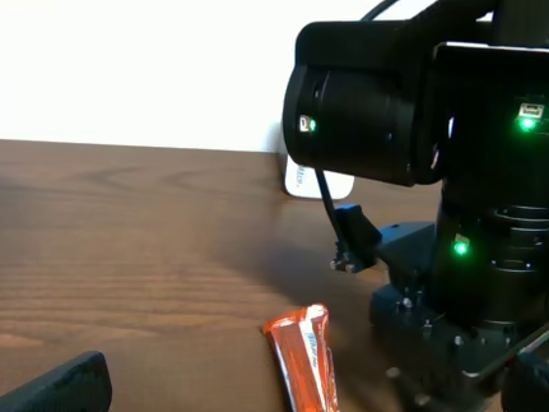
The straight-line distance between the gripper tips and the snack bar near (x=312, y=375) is 0.193 metres.
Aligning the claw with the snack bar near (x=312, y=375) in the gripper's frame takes 0.007 metres to the right and 0.137 metres down.
